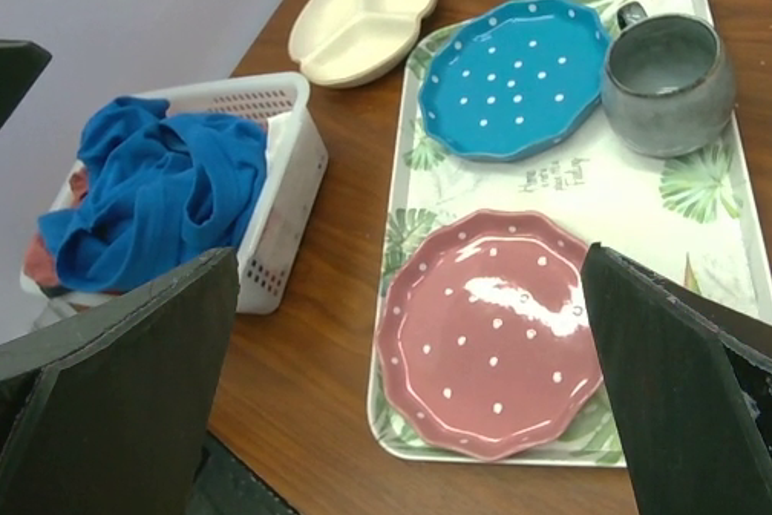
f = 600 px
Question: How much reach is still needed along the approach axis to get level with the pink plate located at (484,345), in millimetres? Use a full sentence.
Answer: To be level with the pink plate located at (484,345), the gripper must still advance 127 mm.

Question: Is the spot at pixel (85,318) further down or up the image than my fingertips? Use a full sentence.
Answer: In the image, the spot at pixel (85,318) appears further down.

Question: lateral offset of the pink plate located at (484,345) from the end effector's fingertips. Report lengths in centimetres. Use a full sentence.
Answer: Compared with the fingertips, the pink plate located at (484,345) sits off to the side by 5.8 cm right.

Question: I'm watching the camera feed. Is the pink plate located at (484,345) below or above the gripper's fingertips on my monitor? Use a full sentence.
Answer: The pink plate located at (484,345) appears below the gripper's fingertips in the picture.

